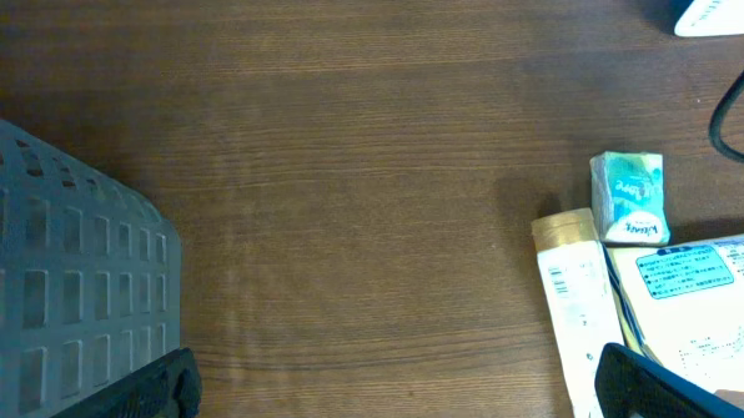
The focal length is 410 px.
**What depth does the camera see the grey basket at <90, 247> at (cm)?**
22.8 centimetres

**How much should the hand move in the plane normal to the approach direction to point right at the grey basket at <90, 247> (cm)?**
17.6 centimetres to the left, then 4.0 centimetres down

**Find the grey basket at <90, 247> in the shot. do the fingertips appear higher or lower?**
lower

